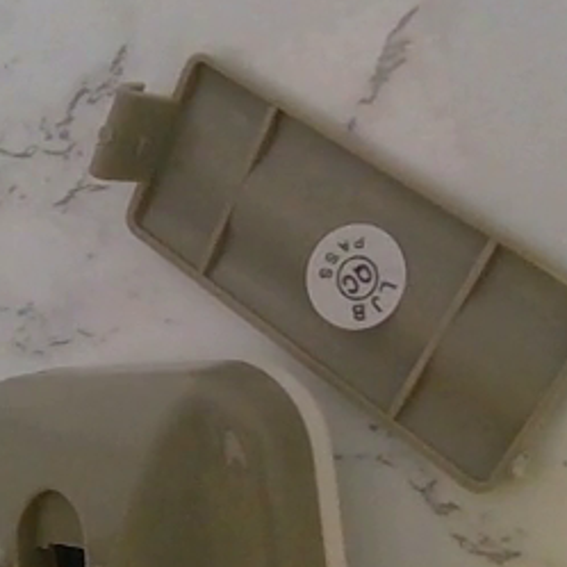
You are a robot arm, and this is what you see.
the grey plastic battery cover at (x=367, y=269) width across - 23 mm
